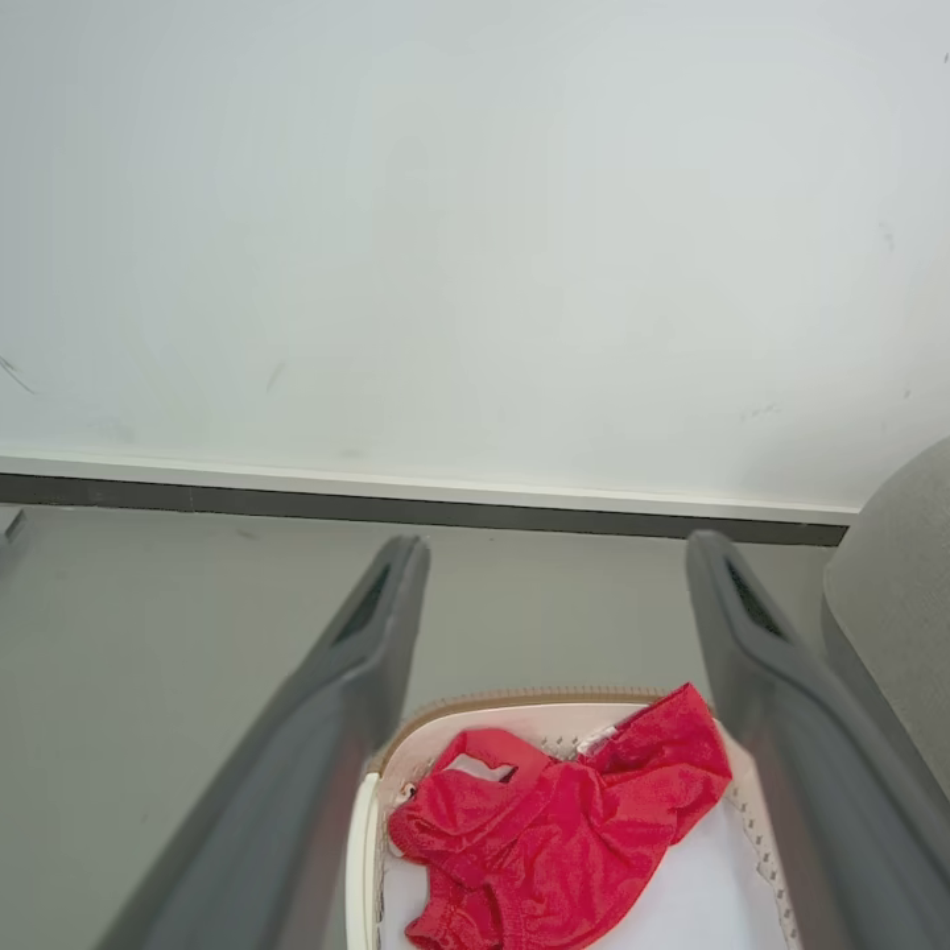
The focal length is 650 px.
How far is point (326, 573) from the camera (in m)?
0.743
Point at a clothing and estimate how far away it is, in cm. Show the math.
Position in the image: (537, 846)
Opposite edges: (416, 861), (718, 799)
Size in pixels = √((718 - 416)² + (861 - 799)²) = 308 px
True size ≈ 22.6 cm
Distance from the camera = focal length · true size / size in pixels = 650 · 22.6 / 308 = 47.7 cm
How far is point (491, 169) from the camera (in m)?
0.602
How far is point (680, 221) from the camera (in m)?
0.654
